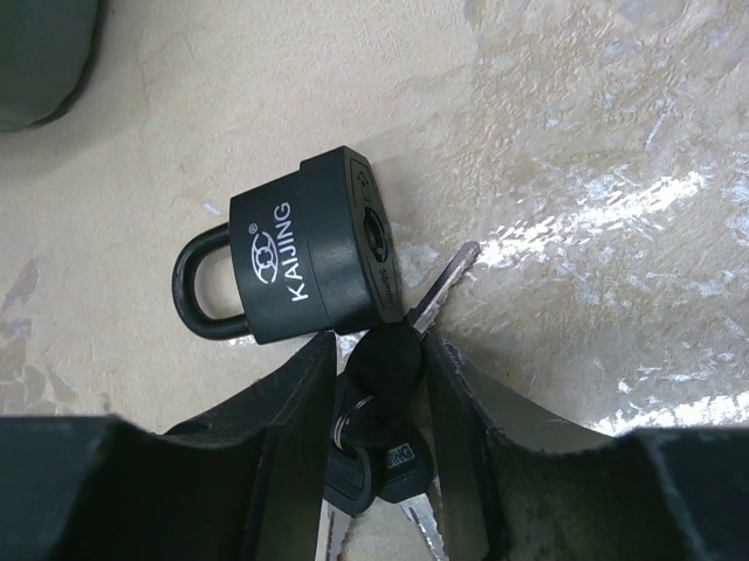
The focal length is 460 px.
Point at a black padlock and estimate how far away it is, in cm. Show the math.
Location: (308, 239)
Edge pixels: (262, 186), (299, 335)
Apparent span = sqrt((299 - 262)^2 + (335 - 186)^2) = 154 px
Physical span ≈ 5.0 cm
Distance from the camera = focal length * physical span / apparent span = 460 * 5.0 / 154 = 14.9 cm
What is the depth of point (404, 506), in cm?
15.6
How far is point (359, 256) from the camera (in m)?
0.133
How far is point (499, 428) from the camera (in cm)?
7.4
